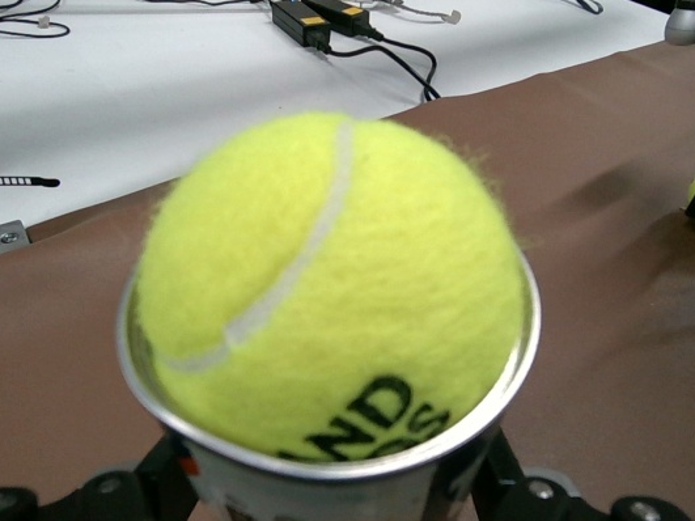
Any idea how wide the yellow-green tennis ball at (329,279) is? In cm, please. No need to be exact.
7
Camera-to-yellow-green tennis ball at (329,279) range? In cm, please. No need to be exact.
8
